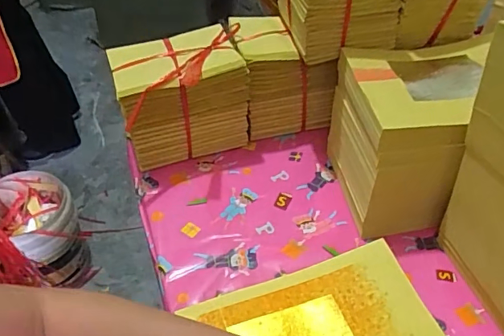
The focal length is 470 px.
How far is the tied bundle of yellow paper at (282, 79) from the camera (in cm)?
68.6
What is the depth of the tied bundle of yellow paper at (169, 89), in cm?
65.1
